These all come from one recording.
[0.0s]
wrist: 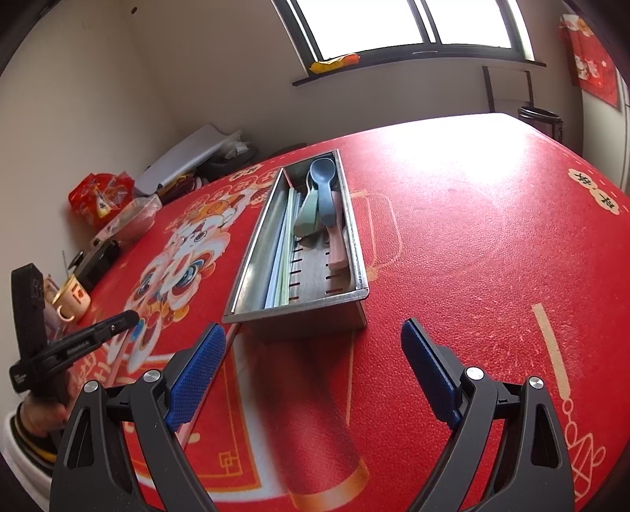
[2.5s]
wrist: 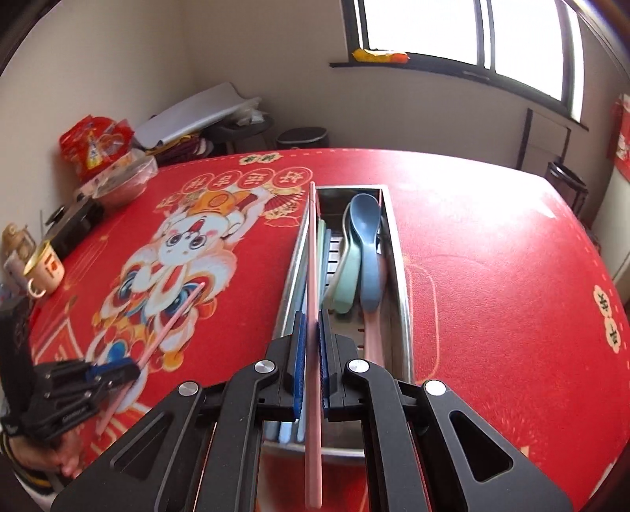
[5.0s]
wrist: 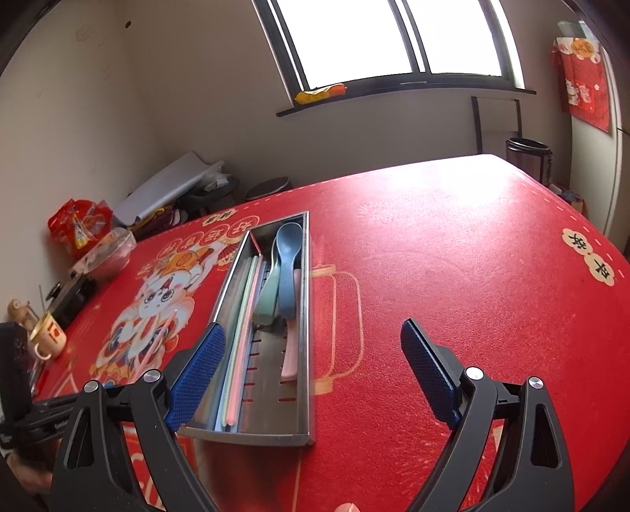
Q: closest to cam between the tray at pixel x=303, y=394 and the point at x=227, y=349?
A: the tray at pixel x=303, y=394
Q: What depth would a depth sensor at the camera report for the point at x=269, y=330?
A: 23.3 centimeters
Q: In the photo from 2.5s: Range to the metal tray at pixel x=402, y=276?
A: 18.6 centimeters
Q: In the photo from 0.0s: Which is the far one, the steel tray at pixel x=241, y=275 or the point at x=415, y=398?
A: the steel tray at pixel x=241, y=275
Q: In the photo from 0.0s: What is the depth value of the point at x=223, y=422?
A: 13.6 centimeters
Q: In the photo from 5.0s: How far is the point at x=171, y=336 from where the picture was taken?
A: 26.6 centimeters
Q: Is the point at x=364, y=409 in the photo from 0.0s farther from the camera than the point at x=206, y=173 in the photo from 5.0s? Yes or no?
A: no
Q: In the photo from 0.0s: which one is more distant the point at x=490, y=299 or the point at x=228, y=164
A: the point at x=228, y=164
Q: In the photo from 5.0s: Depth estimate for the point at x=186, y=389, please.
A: 7.3 centimeters
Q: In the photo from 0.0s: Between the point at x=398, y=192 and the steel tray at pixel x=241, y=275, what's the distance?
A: 20.1 centimeters
